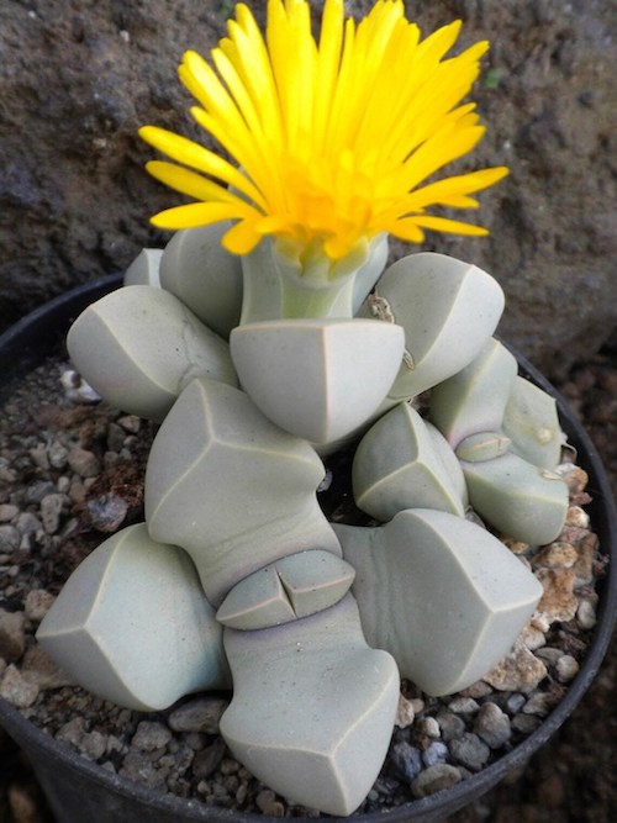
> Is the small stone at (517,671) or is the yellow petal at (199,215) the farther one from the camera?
the small stone
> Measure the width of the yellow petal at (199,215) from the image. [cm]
roughly 0.3 cm
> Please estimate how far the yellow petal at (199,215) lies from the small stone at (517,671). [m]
roughly 0.087 m
